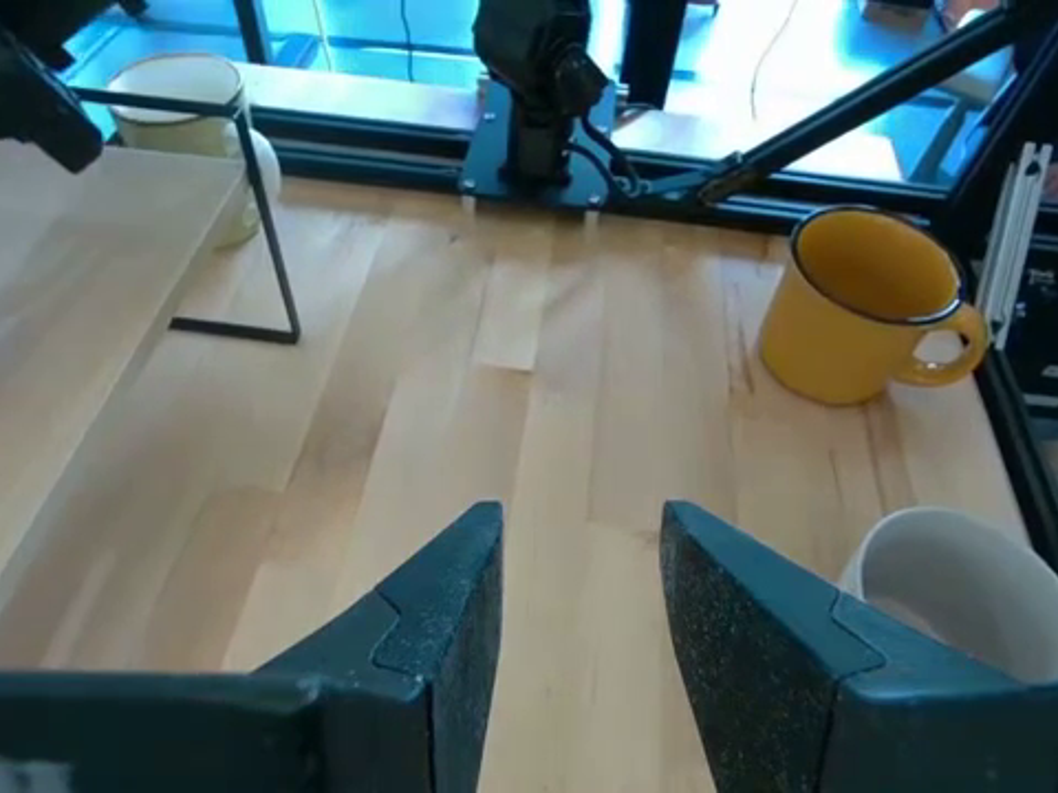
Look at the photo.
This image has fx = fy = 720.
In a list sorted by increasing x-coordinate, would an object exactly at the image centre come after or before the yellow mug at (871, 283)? before
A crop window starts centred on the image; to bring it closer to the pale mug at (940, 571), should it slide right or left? right
